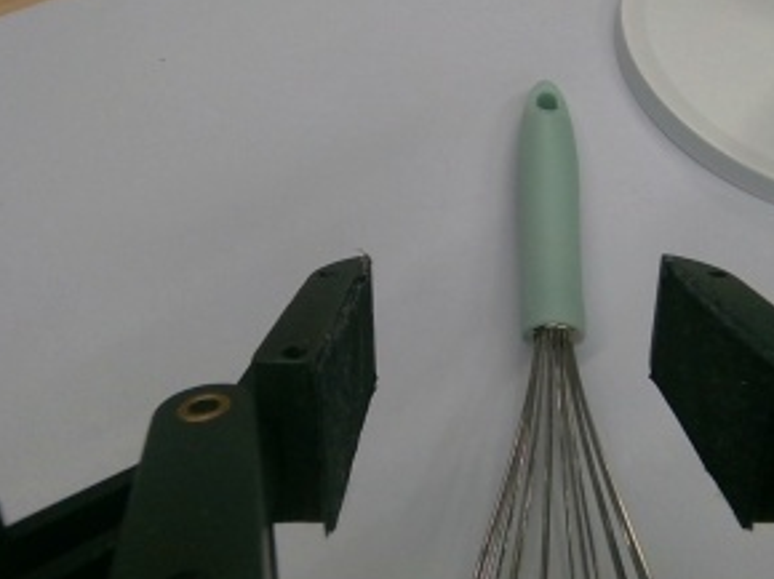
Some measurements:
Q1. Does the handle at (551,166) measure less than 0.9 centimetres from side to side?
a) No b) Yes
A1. a

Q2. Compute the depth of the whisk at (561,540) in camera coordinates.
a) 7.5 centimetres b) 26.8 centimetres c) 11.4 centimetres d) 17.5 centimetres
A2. d

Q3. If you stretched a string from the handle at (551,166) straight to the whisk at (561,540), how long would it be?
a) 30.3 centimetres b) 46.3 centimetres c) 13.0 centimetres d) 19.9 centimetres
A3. c

